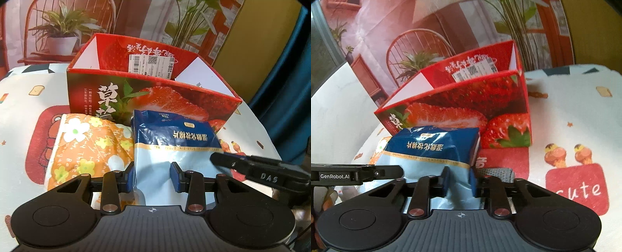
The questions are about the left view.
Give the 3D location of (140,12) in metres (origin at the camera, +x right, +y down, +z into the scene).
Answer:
(-0.049, -0.429, 0.411)

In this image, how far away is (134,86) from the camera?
18.2cm

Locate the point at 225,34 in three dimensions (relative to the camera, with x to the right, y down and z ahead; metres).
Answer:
(0.332, -0.434, 0.508)

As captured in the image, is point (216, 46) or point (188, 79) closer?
point (188, 79)

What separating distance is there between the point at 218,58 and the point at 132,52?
487 mm

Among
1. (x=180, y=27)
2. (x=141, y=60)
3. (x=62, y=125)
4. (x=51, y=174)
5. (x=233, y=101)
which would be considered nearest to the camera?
(x=51, y=174)

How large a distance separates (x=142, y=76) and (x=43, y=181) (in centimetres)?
20.7

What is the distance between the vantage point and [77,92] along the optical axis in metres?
0.170

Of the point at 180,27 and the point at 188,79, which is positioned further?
the point at 180,27

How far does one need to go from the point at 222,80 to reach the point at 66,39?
0.564m

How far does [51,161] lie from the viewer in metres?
0.133

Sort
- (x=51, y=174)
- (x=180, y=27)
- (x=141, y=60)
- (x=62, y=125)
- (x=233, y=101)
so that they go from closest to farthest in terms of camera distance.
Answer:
1. (x=51, y=174)
2. (x=62, y=125)
3. (x=233, y=101)
4. (x=141, y=60)
5. (x=180, y=27)

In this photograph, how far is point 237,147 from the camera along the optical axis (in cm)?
33.3

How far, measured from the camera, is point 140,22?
443 mm

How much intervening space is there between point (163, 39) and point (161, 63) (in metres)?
0.235

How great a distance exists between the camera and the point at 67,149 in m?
0.144

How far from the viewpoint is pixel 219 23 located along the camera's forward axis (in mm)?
464

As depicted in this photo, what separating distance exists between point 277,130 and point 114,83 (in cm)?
59.3

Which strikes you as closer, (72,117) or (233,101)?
(72,117)

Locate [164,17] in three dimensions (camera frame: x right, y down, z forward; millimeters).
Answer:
(41, -430, 439)

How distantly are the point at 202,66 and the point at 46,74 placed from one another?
1.458 ft

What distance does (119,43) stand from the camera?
0.313m

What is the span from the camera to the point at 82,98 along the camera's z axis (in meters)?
0.179
